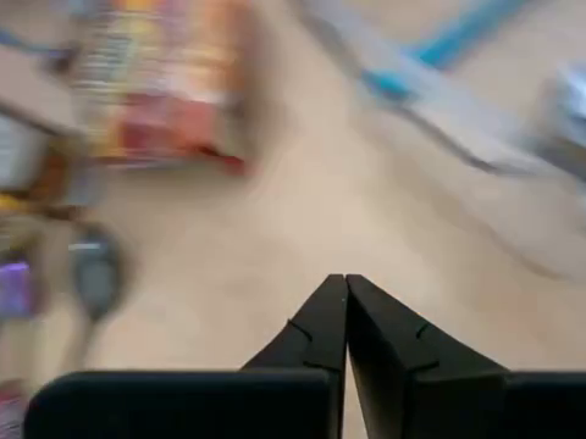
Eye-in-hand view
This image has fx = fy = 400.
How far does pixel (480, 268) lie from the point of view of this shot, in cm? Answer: 16.3 cm.
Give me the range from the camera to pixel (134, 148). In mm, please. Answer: 216 mm.
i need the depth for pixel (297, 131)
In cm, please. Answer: 21.6 cm.
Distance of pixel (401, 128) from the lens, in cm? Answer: 19.5 cm.
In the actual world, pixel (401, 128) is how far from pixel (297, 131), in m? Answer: 0.056 m.
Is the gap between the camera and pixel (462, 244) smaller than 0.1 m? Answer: No.
